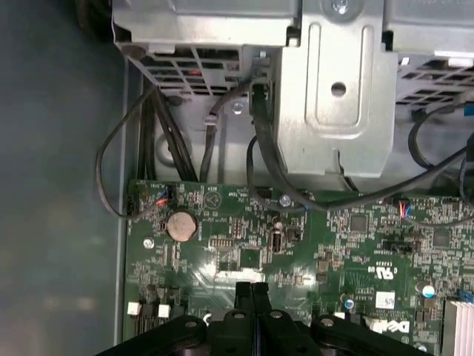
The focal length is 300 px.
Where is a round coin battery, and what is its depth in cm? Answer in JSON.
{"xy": [181, 227], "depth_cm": 20.1}
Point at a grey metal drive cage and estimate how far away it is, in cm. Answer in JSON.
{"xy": [333, 90], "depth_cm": 12.3}
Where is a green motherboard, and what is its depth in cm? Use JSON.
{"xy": [333, 245], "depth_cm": 20.5}
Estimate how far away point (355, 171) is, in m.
0.122
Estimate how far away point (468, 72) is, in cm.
14.1
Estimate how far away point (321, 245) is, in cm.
20.5
